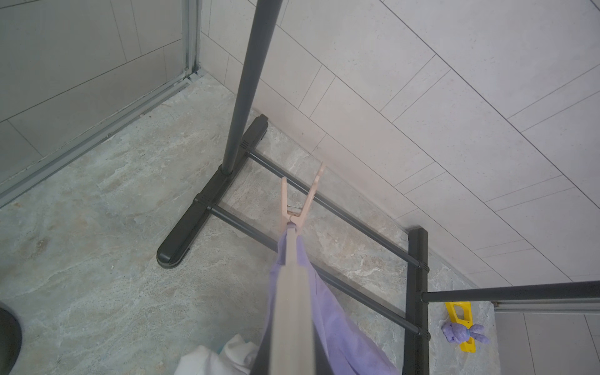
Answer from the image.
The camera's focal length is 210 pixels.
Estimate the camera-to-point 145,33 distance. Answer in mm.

384 mm.

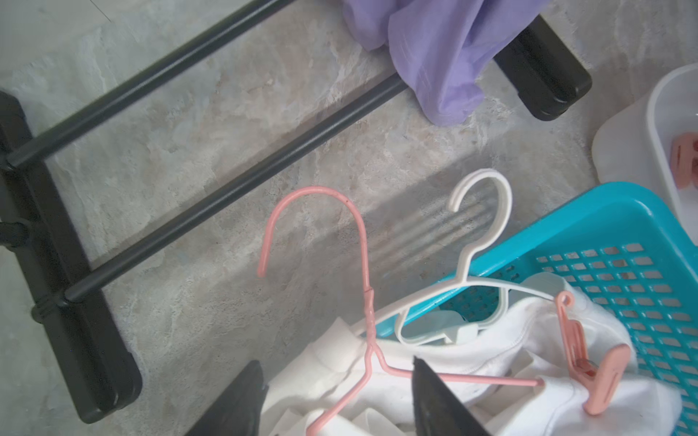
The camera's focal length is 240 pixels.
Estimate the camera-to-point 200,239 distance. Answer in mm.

269 mm.

